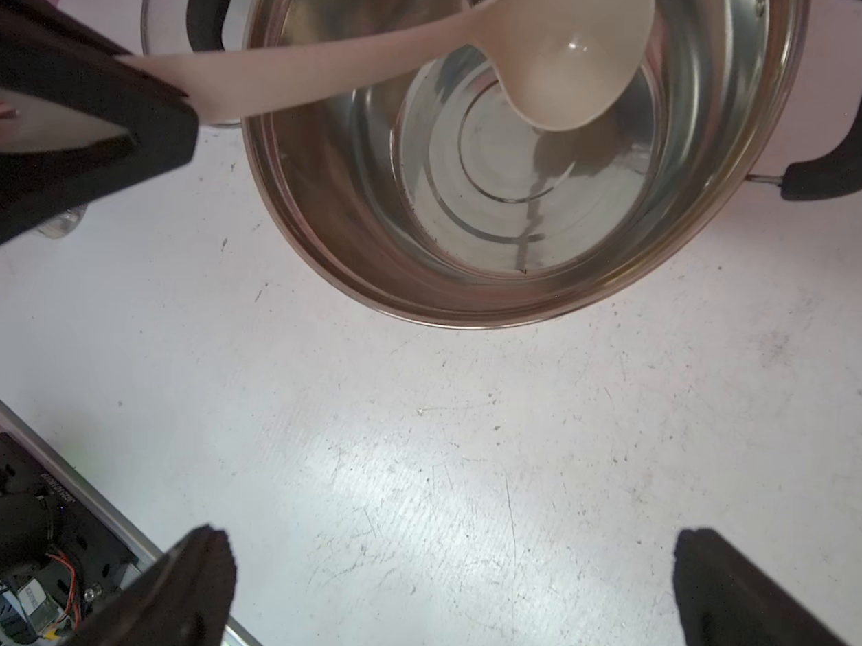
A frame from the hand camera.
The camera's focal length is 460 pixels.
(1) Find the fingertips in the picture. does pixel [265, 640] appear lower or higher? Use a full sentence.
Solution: Pixel [265, 640] is lower in the picture.
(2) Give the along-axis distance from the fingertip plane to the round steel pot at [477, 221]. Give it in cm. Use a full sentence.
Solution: For the fingertips to be even with the round steel pot at [477, 221], the arm must advance 25.6 centimeters.
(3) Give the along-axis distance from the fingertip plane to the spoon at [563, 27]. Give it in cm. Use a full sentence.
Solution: For the fingertips to be even with the spoon at [563, 27], the arm must advance 22.5 centimeters.
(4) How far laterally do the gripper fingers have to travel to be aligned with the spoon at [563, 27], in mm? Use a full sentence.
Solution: The lateral shift required before the jaws line up with the spoon at [563, 27] is 54 millimeters to the right.
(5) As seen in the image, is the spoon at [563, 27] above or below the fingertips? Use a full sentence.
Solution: In the image, the spoon at [563, 27] is above the fingertips.
